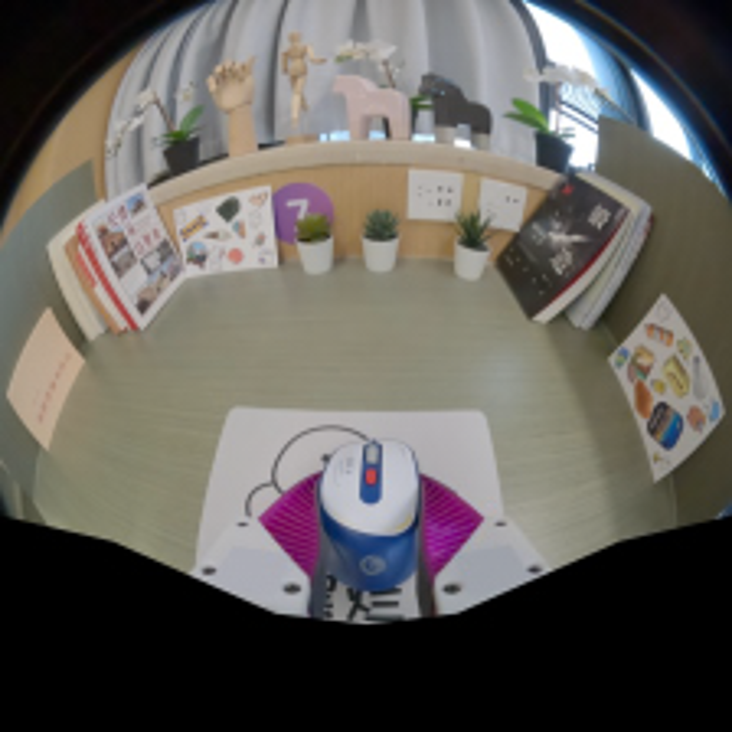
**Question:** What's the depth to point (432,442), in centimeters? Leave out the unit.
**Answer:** 24.9

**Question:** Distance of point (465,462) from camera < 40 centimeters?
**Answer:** yes

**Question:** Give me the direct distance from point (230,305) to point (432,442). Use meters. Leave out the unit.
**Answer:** 0.351

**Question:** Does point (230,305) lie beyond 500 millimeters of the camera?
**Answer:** no

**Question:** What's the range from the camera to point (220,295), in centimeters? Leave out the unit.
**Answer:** 42.2

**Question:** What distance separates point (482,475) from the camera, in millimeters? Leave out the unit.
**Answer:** 225

